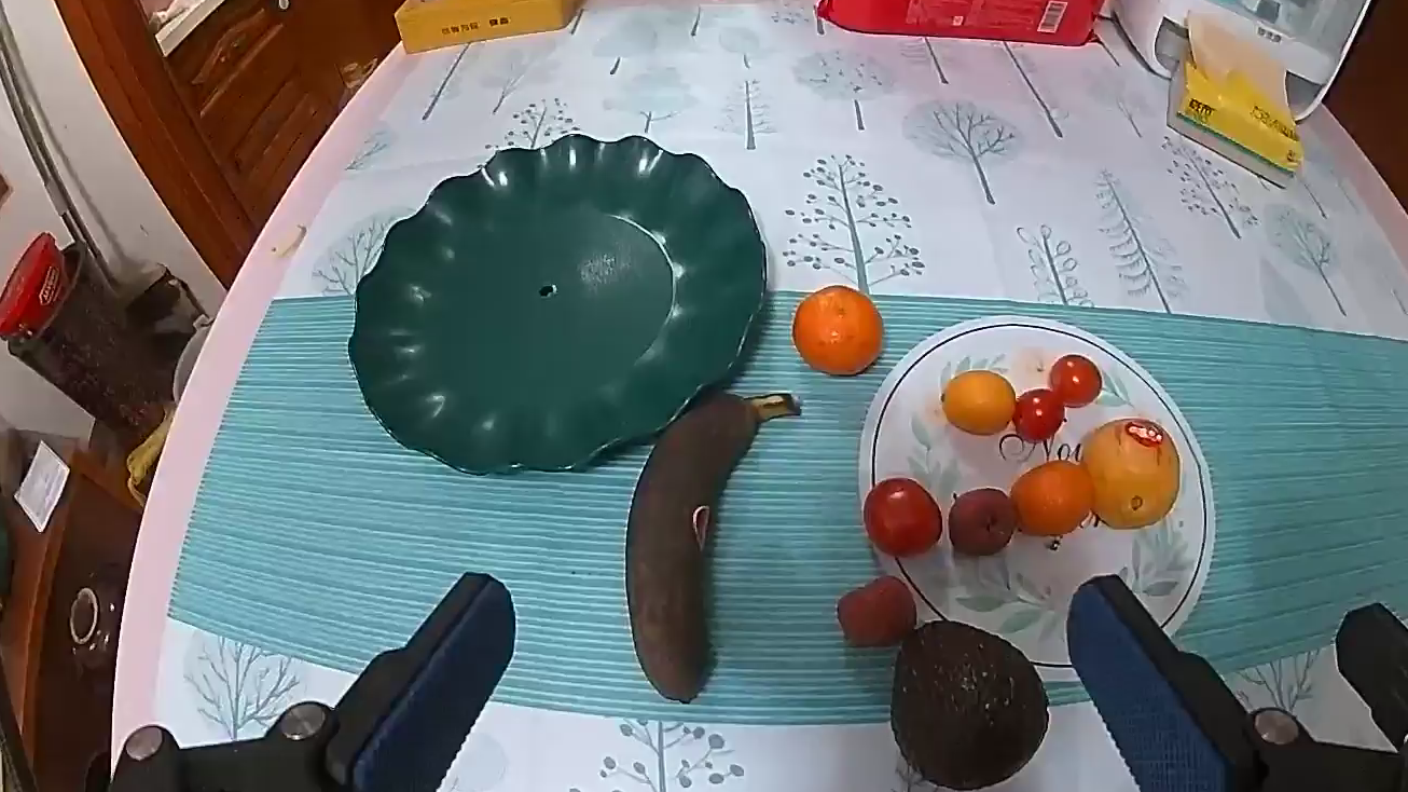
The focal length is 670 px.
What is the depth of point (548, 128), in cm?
45.2
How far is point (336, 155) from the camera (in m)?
0.44
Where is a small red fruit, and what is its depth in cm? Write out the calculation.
Location: (873, 614)
Edge pixels: (840, 626), (914, 601)
Apparent span = √((914 - 840)² + (626 - 601)²) = 78 px
Actual span ≈ 3.2 cm
Depth = focal length · actual span / apparent span = 670 · 3.2 / 78 = 27.5 cm
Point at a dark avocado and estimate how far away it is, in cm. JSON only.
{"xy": [969, 711], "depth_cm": 21.0}
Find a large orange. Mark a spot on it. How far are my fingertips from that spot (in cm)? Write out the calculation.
Where the fingertips would meet: at (782, 567), depth ≈ 13.1 cm
Large orange: at (838, 327), depth ≈ 31.9 cm
Forward = object depth - fingertip depth = 31.9 - 13.1 = 18.8 cm
Right of the fingertips ≈ 2.7 cm
Down from the fingertips ≈ -6.7 cm
Distance = √(forward² + right² + down²) = √(18.8² + 2.7² + (-6.7)²) = 20.1 cm
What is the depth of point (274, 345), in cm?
34.0
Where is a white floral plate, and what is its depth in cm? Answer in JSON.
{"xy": [1017, 595], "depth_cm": 28.5}
